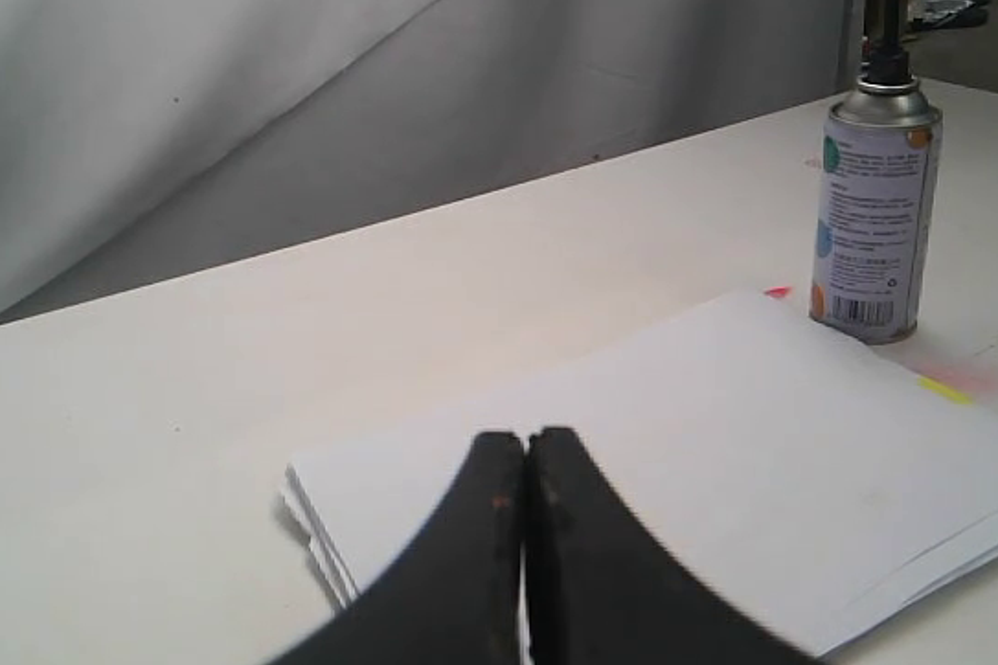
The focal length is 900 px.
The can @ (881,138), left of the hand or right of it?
right
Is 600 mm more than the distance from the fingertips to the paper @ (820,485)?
Yep
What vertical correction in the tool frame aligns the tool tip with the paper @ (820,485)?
Down 156 mm
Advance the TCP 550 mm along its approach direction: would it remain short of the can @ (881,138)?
Nope
